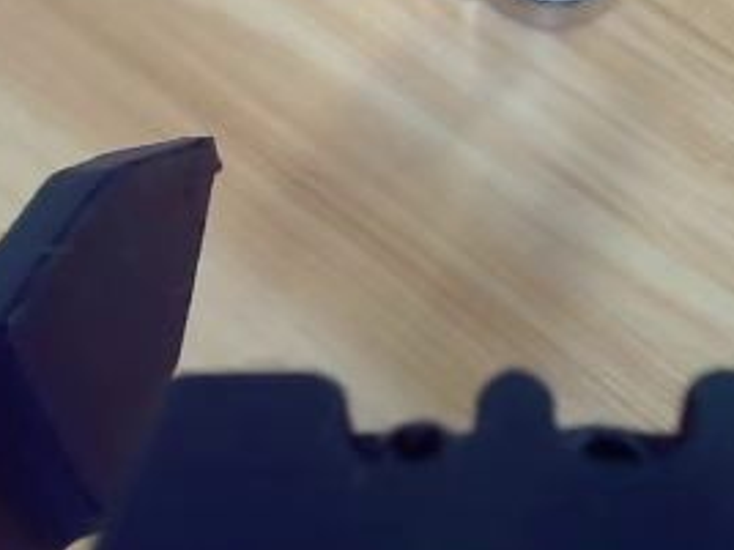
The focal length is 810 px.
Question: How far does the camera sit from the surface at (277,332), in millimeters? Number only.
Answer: 310

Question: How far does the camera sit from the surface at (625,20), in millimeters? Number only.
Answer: 312

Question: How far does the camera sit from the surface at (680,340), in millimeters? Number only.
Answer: 293

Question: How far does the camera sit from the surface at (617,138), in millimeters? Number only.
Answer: 306

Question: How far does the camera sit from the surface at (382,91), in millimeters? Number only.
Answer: 319

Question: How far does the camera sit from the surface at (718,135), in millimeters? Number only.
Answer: 301

